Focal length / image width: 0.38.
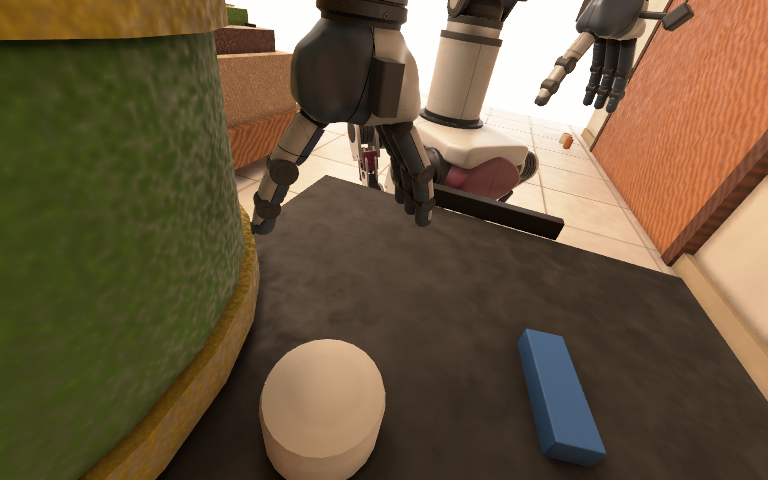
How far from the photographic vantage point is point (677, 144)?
1.733m

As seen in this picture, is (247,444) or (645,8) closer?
(247,444)

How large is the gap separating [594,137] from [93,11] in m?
3.920

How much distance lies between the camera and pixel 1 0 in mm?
98

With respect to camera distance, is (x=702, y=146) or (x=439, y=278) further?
(x=702, y=146)

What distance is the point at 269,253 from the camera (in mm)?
473

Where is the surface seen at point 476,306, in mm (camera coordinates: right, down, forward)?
(132, 95, 442)

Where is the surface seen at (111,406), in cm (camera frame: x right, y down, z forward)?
(-16.8, 10.3, 19.1)

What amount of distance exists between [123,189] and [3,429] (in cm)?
12.3

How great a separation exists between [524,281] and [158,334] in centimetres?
48.0

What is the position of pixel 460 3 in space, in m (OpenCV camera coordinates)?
(0.181, -0.561, 0.737)

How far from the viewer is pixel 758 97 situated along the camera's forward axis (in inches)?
51.06

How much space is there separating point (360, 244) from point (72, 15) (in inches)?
16.69

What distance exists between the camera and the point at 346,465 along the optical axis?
0.768ft

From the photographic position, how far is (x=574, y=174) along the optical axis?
2419 millimetres

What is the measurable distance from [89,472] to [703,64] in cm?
273.7

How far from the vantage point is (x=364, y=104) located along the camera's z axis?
0.204 metres

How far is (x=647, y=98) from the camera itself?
2.250 m

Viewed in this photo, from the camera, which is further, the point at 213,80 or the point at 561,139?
the point at 561,139

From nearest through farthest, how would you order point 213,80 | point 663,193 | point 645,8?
point 213,80 → point 645,8 → point 663,193

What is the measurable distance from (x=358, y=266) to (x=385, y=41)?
330 mm

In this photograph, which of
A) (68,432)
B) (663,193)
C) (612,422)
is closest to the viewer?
(68,432)

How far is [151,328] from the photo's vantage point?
20.7cm
